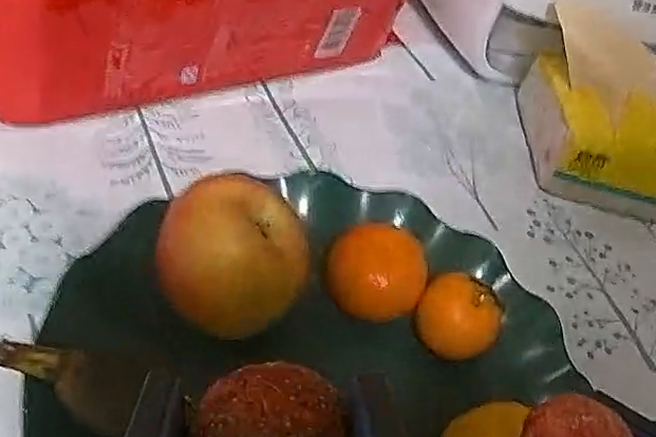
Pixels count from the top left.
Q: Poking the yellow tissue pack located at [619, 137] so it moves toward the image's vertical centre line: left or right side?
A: right
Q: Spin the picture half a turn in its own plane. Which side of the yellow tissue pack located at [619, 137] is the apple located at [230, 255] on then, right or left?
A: right
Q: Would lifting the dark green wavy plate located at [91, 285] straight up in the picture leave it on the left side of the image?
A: yes
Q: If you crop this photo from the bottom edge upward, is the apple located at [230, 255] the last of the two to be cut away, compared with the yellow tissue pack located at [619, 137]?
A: no
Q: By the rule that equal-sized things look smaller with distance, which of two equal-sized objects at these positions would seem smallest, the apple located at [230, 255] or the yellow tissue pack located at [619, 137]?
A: the yellow tissue pack
